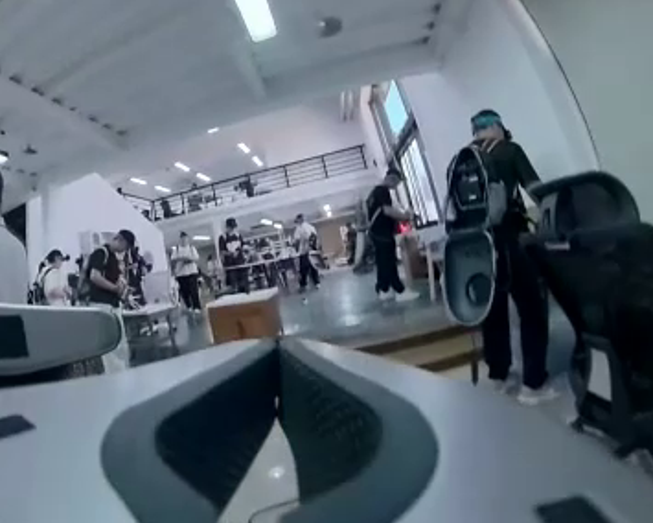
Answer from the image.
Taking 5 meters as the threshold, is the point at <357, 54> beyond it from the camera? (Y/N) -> N
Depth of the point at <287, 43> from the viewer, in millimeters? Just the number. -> 2035
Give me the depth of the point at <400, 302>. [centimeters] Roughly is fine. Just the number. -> 335
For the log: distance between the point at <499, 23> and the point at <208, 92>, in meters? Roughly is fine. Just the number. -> 2.82
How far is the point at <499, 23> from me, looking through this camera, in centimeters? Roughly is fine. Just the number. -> 156
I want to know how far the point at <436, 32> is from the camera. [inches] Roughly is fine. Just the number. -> 89
